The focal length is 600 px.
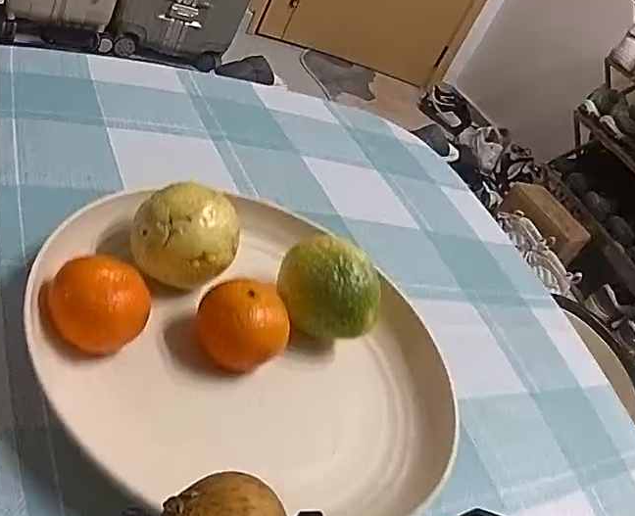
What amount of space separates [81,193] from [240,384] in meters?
0.143

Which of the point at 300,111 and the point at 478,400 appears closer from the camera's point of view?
the point at 478,400

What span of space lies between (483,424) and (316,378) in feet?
0.358

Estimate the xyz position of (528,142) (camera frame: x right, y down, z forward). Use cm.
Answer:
(84.5, -48.2, 228.8)

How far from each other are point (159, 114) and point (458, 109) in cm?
210.9

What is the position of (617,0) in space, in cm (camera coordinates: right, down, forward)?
(115.4, -101.3, 193.9)

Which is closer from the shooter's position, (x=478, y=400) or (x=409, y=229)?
(x=478, y=400)

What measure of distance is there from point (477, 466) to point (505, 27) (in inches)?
97.76

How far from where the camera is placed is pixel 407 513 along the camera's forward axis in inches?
8.47

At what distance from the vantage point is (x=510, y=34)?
7.766 feet

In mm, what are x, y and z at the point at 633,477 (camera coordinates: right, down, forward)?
(228, 140, 362)

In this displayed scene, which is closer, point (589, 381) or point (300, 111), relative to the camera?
point (589, 381)

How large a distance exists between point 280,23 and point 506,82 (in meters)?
0.944

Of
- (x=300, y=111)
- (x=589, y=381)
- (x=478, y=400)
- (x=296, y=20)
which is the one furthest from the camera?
(x=296, y=20)

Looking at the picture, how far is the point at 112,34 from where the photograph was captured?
1.530m

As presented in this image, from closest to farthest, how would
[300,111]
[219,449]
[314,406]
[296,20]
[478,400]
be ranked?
1. [219,449]
2. [314,406]
3. [478,400]
4. [300,111]
5. [296,20]

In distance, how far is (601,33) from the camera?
2.007 metres

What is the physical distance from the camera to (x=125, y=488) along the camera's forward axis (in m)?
0.169

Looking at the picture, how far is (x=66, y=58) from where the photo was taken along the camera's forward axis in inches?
17.05

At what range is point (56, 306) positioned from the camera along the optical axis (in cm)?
21.4

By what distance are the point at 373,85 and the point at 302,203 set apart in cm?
203.0

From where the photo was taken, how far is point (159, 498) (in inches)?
6.87

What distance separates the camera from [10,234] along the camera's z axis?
26.4 centimetres
